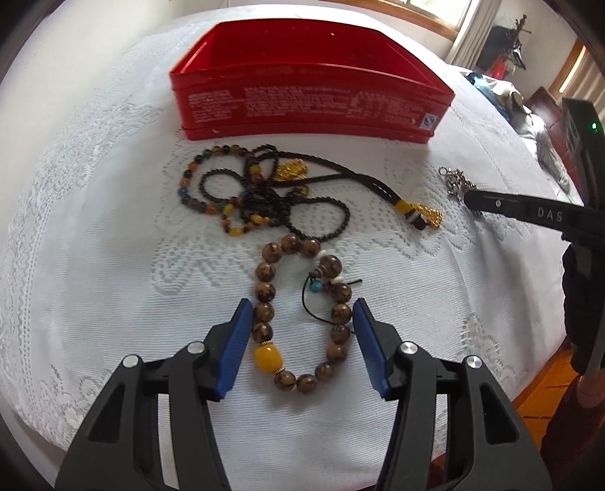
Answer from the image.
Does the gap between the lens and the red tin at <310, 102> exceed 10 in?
No
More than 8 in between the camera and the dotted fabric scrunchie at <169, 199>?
I can't answer that: there isn't a dotted fabric scrunchie in the photo.
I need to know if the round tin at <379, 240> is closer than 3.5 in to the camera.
No round tin in view, so I can't say.
